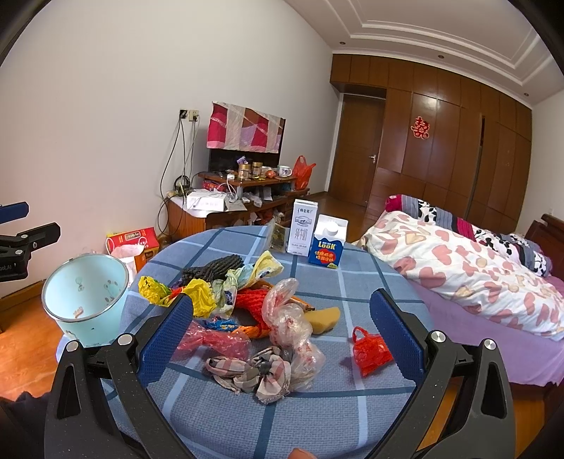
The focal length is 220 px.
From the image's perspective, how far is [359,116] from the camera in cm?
345.9

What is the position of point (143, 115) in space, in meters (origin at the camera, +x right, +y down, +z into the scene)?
(-0.909, -0.782, 1.098)

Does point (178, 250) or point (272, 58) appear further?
point (272, 58)

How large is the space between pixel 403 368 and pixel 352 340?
0.865 ft

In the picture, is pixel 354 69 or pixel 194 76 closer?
pixel 194 76

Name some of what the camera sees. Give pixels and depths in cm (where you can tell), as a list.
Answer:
- heart-print quilt (458,278): 61.7 cm
- small red net bag (369,350)
- checked cloth scrap (257,370): 20.6 cm
- blue plaid cloth (317,416): 17.0 cm

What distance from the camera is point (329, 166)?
4.080m

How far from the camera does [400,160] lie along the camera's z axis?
2823 millimetres

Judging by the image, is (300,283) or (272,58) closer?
(300,283)

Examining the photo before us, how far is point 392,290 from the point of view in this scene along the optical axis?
419mm

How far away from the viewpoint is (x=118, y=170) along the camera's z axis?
1096mm

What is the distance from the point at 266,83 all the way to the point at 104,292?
232.9 centimetres

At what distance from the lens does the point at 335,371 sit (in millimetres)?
239

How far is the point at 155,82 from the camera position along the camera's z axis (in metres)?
1.051

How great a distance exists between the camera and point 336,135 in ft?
12.627

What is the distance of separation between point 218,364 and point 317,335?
0.526 ft

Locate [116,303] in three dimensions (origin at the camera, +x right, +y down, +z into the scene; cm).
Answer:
(-28.2, 12.4, 28.5)

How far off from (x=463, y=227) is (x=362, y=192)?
261.5cm
